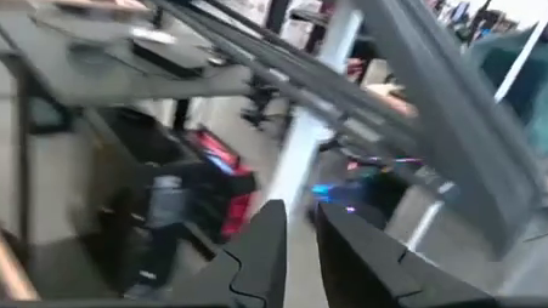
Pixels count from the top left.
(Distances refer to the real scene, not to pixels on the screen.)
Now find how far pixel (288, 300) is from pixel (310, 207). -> 0.69 meters
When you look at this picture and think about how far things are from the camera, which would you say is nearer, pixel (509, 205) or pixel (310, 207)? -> Pixel (509, 205)
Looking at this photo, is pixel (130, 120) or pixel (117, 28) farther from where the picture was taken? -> Pixel (130, 120)
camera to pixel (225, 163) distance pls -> 1.83 meters
